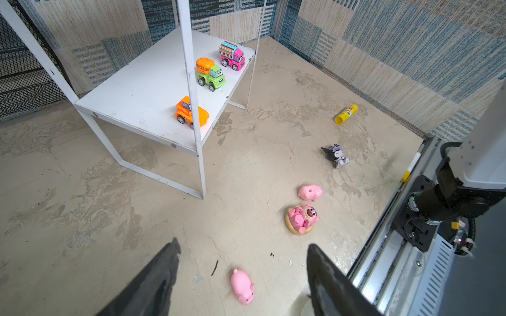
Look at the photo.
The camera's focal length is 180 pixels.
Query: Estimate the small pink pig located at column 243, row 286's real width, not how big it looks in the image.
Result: The small pink pig located at column 243, row 286: about 1 inch.
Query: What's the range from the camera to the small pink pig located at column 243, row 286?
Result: Approximately 11 inches.
